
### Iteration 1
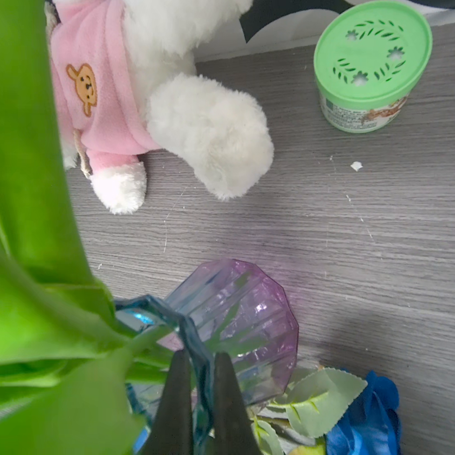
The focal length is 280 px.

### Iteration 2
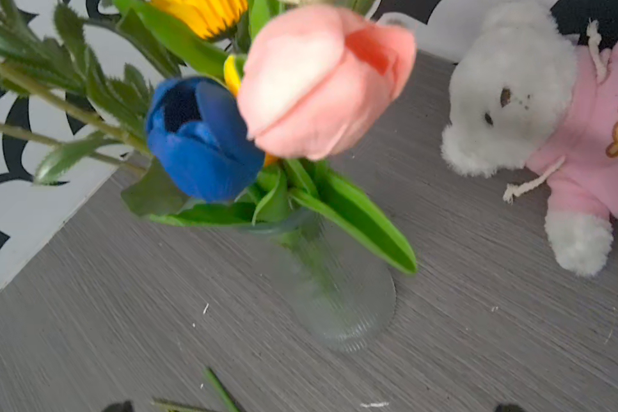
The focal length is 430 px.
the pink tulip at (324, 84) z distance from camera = 9 cm.
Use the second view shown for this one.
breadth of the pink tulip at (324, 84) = 3 cm.
